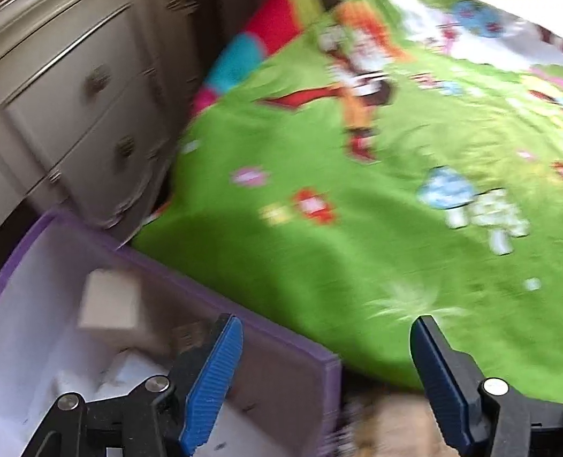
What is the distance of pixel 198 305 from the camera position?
0.728 feet

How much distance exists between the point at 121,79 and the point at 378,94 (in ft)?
1.058

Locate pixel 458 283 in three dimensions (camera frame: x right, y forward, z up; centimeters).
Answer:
(12.3, 20.4, -3.9)

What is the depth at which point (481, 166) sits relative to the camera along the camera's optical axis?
264 mm

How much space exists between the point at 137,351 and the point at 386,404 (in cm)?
20.5

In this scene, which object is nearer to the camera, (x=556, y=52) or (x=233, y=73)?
(x=233, y=73)

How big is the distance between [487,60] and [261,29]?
1.197 ft

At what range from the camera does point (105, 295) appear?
0.761ft

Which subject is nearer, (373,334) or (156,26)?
(373,334)

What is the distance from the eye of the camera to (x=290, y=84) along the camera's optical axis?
11.74 inches

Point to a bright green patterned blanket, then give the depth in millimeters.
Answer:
(331, 238), 218 millimeters

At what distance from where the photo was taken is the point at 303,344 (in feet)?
0.620

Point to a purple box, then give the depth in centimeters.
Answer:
[277,348], 20.4 centimeters

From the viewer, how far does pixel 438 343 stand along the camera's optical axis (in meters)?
0.086

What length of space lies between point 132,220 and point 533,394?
1.708 feet

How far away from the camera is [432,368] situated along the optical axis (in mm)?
83

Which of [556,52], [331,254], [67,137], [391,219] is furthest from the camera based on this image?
[556,52]

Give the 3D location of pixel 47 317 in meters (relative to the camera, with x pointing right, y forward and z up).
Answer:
(-0.264, 0.290, -0.095)

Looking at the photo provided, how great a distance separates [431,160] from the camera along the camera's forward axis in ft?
0.888
